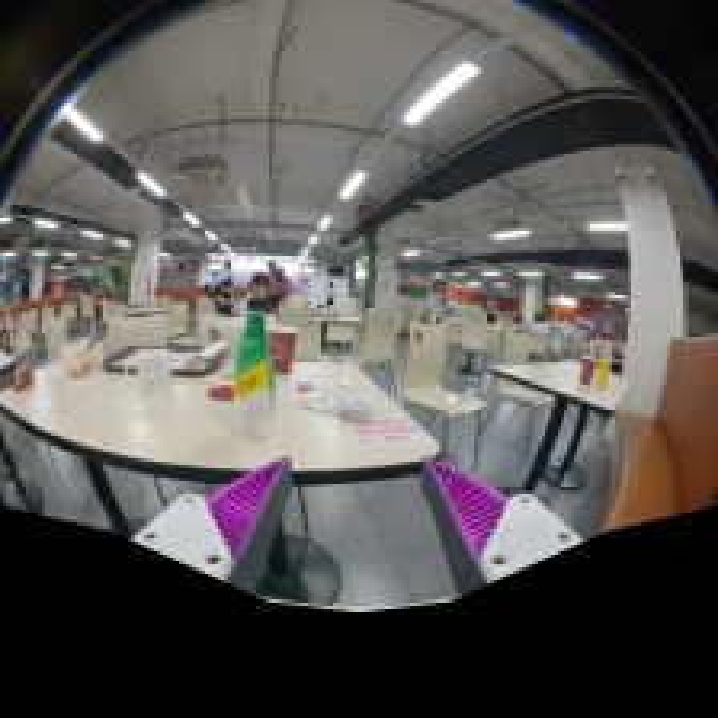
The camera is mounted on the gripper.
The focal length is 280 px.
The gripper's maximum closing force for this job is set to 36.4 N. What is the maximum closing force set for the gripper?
36.4 N
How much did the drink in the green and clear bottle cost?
I can't tell its price from the photo.
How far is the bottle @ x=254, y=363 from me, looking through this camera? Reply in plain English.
It's 1.2 feet away.
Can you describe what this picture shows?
A gripper with purple ridged pads faces a cluttered table in a large cafeteria-like hall with many pale chairs, tables and ceiling lights.
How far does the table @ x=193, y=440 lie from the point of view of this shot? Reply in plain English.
About 1.2 feet from the camera.
